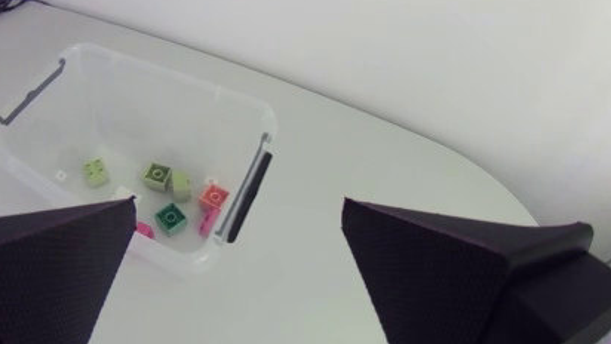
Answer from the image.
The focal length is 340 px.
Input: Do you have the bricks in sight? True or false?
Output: true
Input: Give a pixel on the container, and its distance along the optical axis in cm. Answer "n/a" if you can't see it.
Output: x=153, y=71, 34 centimeters
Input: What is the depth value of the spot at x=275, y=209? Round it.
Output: approx. 48 centimeters
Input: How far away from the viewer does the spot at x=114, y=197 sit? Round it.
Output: approx. 42 centimeters
